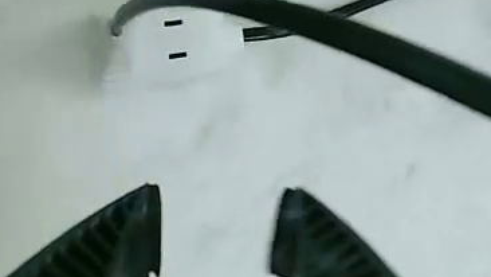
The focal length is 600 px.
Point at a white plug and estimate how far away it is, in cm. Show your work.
Location: (171, 45)
Endpoints: (113, 46), (243, 46)
Span in the image = 243 - 113 = 130 px
Physical span ≈ 5.0 cm
Depth = focal length × physical span / span in the image = 600 × 5.0 / 130 = 23.1 cm
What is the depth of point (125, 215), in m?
0.124
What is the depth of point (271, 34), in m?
0.235
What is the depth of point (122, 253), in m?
0.113
